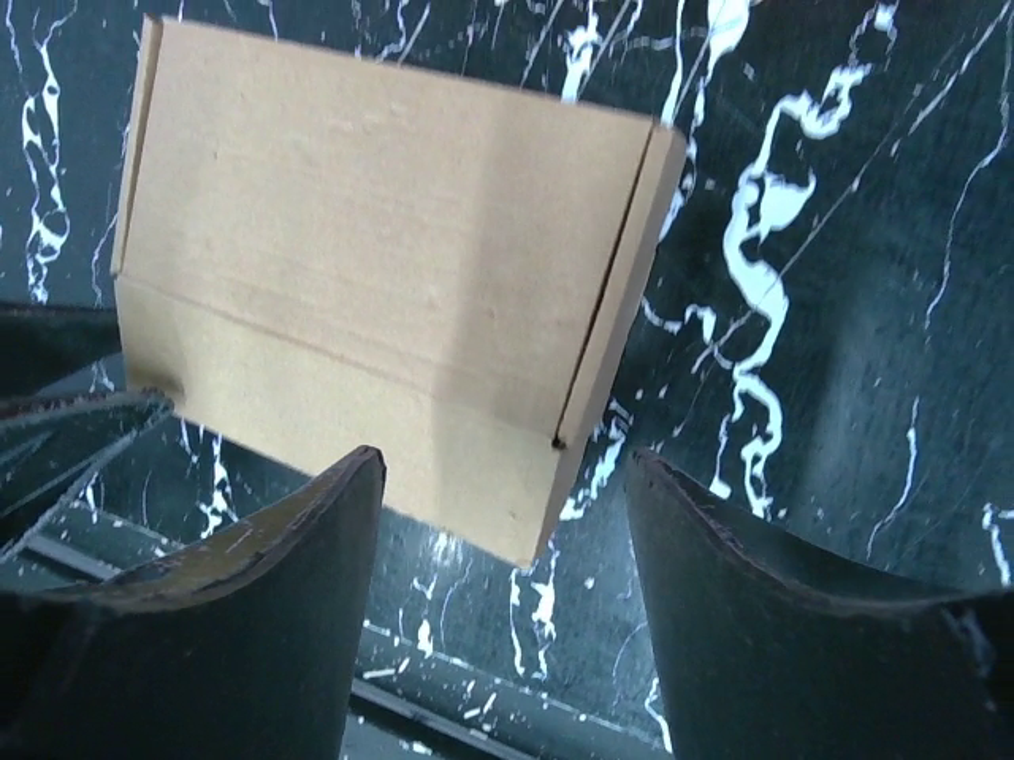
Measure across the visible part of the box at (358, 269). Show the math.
Actual span ≈ 13.1 cm
Opposite edges: (297, 467), (420, 72)
Span in the image = √((420 - 297)² + (467 - 72)²) = 414 px
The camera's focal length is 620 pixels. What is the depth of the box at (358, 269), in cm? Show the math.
Depth = focal length · actual span / span in the image = 620 · 13.1 / 414 = 19.6 cm
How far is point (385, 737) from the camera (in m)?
0.269
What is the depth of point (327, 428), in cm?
20.3
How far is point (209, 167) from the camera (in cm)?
20.7
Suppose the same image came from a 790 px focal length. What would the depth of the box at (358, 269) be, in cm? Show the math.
Depth = focal length · actual span / span in the image = 790 · 13.1 / 414 = 25.0 cm
